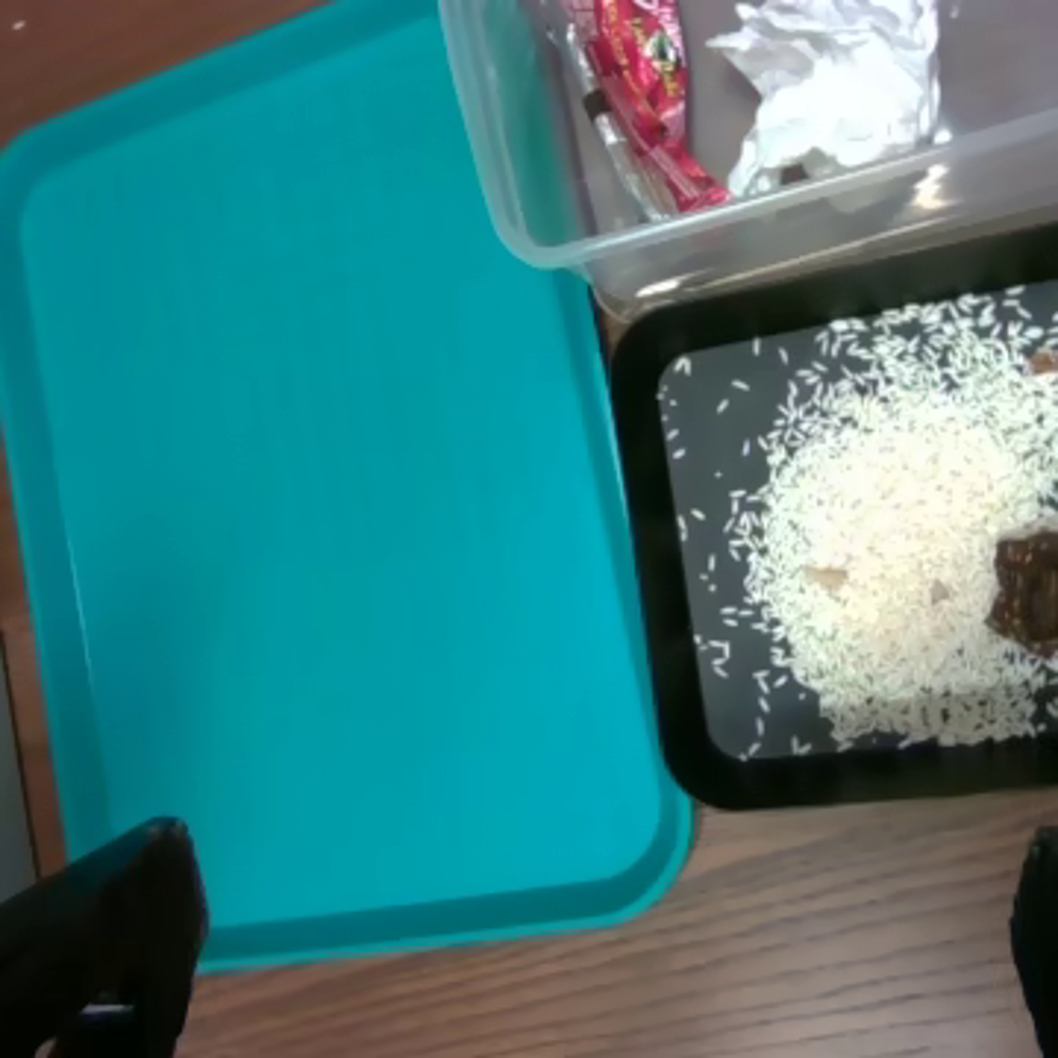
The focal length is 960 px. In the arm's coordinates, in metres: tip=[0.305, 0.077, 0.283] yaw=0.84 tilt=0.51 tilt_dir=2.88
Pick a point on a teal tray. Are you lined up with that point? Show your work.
Teal tray: pixel (307, 412)
Spot straight below the gripper: (787, 627)
Error right in the image ≈ -0.217 m
Error up in the image ≈ 0.092 m
Image right, in the arm's axes = (cos(yaw), sin(yaw)) = (cos(0.84), sin(0.84)) = (0.667, 0.745)
Image up, in the arm's axes = (-sin(yaw), cos(yaw)) = (-0.745, 0.667)
Move = error right * image right + error up * image up = -0.217 * (0.667, 0.745) + 0.092 * (-0.745, 0.667) = (-0.213, -0.100) m
Goal = tip + move = (0.305, 0.077) + (-0.213, -0.100) = (0.092, -0.023) m
Length of the move = sqrt((-0.213)^2 + (-0.100)^2) = 0.235 m
Lined up (within 0.02 m)? 0.235 >= 0.02, so no
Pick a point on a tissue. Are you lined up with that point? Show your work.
Tissue: pixel (836, 57)
Spot straight below the gripper: (787, 627)
Error right in the image ≈ 0.019 m
Error up in the image ≈ 0.200 m
Image right, in the arm's axes = (cos(yaw), sin(yaw)) = (cos(0.84), sin(0.84)) = (0.667, 0.745)
Image up, in the arm's axes = (-sin(yaw), cos(yaw)) = (-0.745, 0.667)
Move = error right * image right + error up * image up = 0.019 * (0.667, 0.745) + 0.200 * (-0.745, 0.667) = (-0.136, 0.148) m
Goal = tip + move = (0.305, 0.077) + (-0.136, 0.148) = (0.169, 0.225) m
Length of the move = sqrt((-0.136)^2 + 0.148^2) = 0.201 m
Lined up (within 0.02 m)? 0.201 >= 0.02, so no
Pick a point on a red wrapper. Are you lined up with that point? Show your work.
Red wrapper: pixel (659, 89)
Spot straight below the gripper: (787, 627)
Error right in the image ≈ -0.049 m
Error up in the image ≈ 0.212 m
Image right, in the arm's axes = (cos(yaw), sin(yaw)) = (cos(0.84), sin(0.84)) = (0.667, 0.745)
Image up, in the arm's axes = (-sin(yaw), cos(yaw)) = (-0.745, 0.667)
Move = error right * image right + error up * image up = -0.049 * (0.667, 0.745) + 0.212 * (-0.745, 0.667) = (-0.191, 0.105) m
Goal = tip + move = (0.305, 0.077) + (-0.191, 0.105) = (0.114, 0.182) m
Length of the move = sqrt((-0.191)^2 + 0.105^2) = 0.218 m
Lined up (within 0.02 m)? 0.218 >= 0.02, so no
